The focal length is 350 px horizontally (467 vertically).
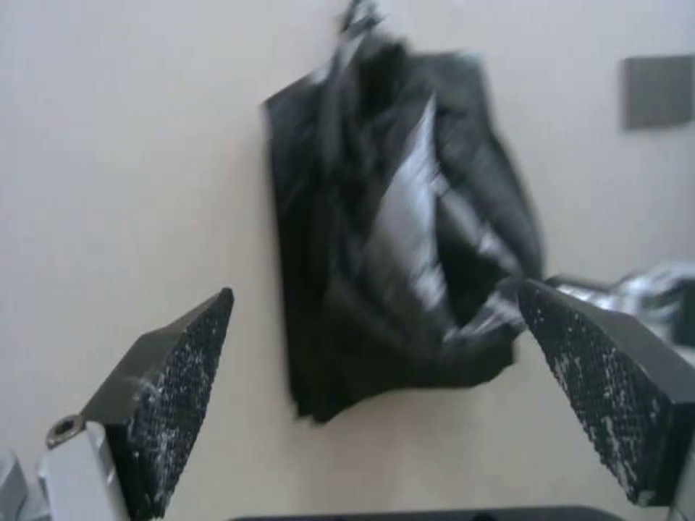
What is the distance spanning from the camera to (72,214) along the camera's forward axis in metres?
0.301

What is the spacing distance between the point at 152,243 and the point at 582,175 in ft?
1.522

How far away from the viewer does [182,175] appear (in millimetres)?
318

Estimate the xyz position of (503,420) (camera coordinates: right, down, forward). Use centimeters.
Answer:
(19.5, 14.6, 43.5)

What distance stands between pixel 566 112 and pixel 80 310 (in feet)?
1.652

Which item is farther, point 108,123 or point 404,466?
point 404,466

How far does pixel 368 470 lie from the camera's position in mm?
389

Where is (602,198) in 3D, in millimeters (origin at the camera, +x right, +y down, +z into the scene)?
(312, -61, 424)

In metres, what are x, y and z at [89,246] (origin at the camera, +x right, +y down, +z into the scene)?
(-0.229, -0.012, 0.307)

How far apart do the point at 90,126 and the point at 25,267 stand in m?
0.111

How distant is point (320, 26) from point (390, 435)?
0.330 m

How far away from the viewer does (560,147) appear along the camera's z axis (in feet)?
1.258

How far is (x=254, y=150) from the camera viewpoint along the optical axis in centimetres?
33.0

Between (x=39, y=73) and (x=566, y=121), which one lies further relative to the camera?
(x=566, y=121)

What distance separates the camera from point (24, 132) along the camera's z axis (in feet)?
0.949

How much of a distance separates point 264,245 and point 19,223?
20.6 cm

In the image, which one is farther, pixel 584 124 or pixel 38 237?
pixel 584 124

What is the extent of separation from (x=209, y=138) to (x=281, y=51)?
9.0 cm

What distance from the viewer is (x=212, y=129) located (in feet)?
1.046

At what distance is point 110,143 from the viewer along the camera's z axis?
0.986 ft

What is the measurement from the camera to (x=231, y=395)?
0.360 m
